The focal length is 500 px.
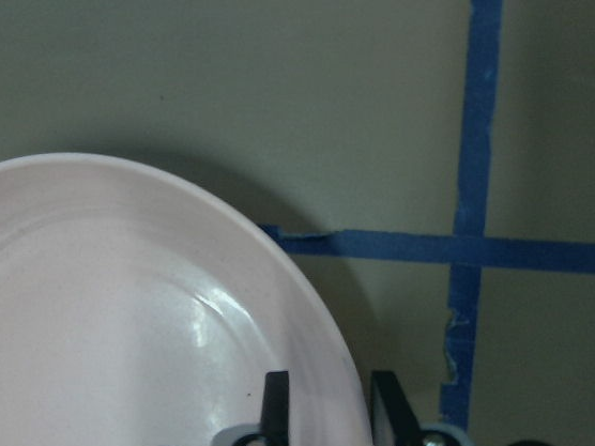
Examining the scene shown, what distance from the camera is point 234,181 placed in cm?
17.8

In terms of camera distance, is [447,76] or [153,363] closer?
[447,76]

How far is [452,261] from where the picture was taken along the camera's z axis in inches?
6.61

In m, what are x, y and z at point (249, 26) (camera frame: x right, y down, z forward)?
(-0.017, -0.068, 0.173)

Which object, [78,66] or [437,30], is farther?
[78,66]

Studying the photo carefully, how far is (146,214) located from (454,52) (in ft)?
0.385

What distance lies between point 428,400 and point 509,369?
2.9cm

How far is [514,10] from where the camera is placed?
0.519 feet

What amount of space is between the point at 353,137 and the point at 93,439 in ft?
0.494

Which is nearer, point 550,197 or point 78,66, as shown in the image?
point 550,197

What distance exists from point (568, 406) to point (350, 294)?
8.1cm

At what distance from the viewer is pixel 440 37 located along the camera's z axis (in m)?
0.162

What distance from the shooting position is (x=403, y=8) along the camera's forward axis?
16.4cm

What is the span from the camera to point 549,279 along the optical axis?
6.43 inches

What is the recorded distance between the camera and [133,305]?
18.2 centimetres

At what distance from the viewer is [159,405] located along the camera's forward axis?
184 mm

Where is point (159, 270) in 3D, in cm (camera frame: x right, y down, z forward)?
(-5.0, 1.7, 17.9)

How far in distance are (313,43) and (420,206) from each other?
6.6cm

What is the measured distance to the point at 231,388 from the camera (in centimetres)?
17.8

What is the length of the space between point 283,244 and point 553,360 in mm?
98

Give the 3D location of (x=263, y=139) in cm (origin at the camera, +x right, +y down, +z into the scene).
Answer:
(-1.2, -2.9, 17.5)
